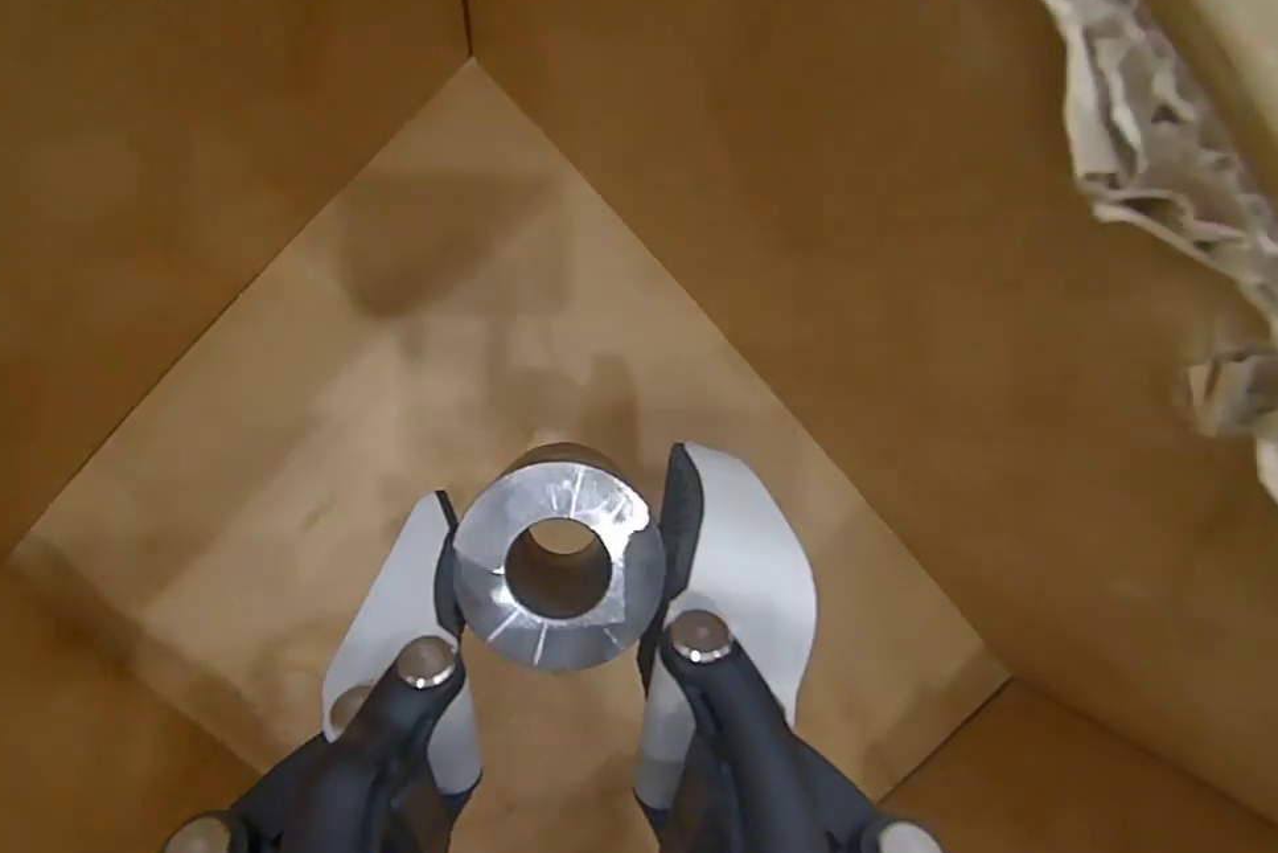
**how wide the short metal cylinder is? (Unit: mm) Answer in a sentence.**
The breadth of the short metal cylinder is about 36 millimeters.

